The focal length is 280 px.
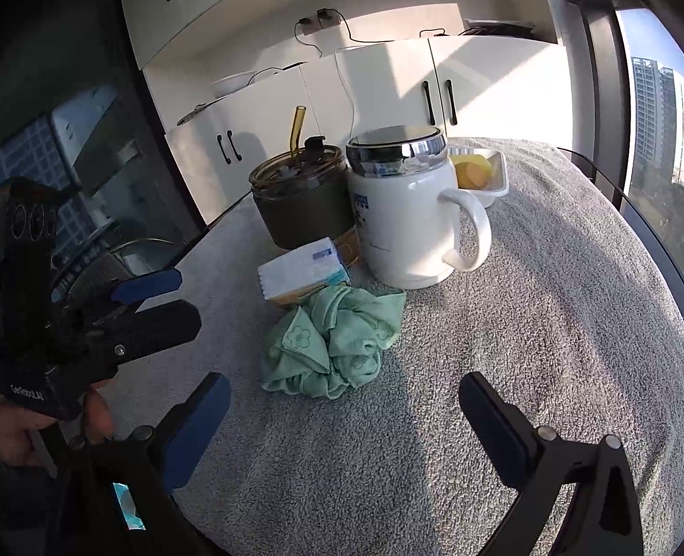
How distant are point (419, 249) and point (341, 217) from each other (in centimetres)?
7.3

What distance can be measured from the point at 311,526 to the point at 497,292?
212 mm

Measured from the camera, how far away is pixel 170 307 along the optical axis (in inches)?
3.97

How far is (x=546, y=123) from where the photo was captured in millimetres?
509

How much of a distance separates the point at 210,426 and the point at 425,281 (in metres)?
0.19

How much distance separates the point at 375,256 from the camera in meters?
0.22

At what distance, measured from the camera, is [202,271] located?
0.35m

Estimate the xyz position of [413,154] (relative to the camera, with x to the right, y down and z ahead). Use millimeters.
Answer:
(46, -81, 165)

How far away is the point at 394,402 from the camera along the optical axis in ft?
0.51

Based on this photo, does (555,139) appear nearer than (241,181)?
Yes

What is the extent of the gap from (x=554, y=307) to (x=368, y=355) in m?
0.16

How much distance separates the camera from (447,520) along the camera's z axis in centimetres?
9.2

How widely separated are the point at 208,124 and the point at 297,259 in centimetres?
106.2

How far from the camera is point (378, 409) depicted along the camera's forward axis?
15.6cm

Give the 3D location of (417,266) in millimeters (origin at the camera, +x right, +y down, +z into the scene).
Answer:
(59, -9, 212)

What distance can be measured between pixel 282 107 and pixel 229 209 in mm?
463

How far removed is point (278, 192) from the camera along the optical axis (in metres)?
0.21

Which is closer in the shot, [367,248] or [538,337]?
[538,337]

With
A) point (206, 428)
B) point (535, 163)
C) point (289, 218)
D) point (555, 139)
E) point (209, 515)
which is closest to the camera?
point (206, 428)

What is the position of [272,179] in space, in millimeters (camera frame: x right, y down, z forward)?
(-59, -84, 221)

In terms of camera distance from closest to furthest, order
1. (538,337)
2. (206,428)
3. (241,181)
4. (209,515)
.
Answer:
(206,428) < (209,515) < (538,337) < (241,181)

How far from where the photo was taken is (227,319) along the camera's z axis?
0.851 ft

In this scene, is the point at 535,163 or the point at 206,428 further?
the point at 535,163
